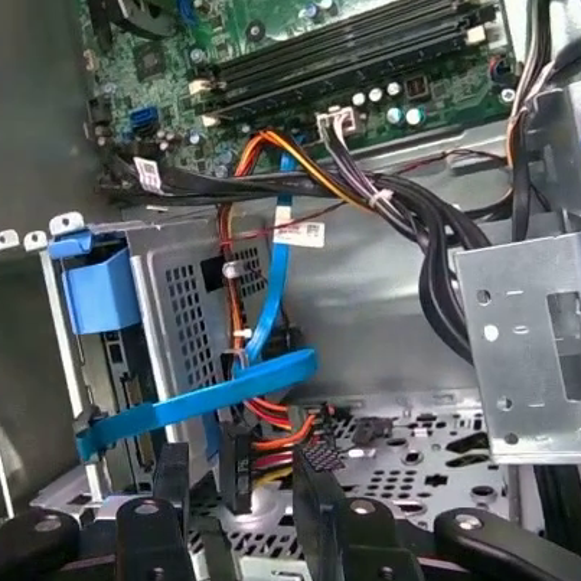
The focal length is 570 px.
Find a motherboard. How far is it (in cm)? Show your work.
Location: (241, 15)
Edge pixels: (84, 36), (506, 36)
Apparent size = 506 - 84 = 422 px
Physical size ~ 25.4 cm
Distance = focal length * physical size / apparent size = 570 * 25.4 / 422 = 34.3 cm
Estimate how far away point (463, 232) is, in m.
0.226
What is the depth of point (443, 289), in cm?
20.7
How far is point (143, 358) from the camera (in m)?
0.234
